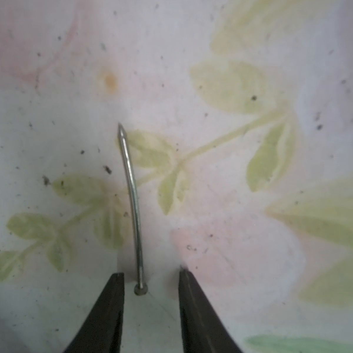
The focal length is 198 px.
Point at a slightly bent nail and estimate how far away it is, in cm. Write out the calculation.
Position in the image: (132, 199)
Edges: (123, 128), (141, 295)
Size in pixels = sqrt((141 - 123)^2 + (295 - 128)^2) = 168 px
True size: about 7.8 cm
Depth = focal length * true size / size in pixels = 198 * 7.8 / 168 = 9.2 cm
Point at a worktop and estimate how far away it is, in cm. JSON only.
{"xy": [270, 77], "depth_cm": 7.0}
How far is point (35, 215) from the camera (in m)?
0.094
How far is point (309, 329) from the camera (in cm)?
10.1
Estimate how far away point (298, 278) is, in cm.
9.3
